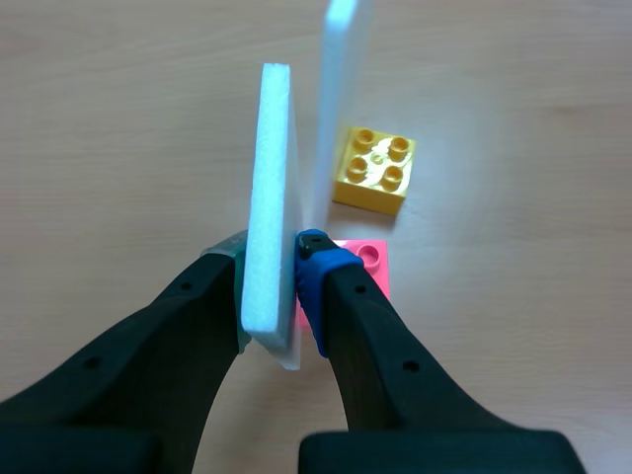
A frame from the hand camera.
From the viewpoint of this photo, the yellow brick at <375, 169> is 7.1 in away.
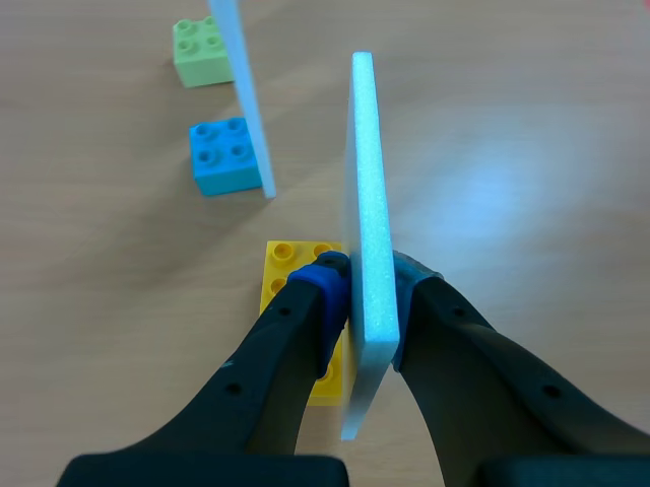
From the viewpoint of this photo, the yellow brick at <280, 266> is 6.9 in away.
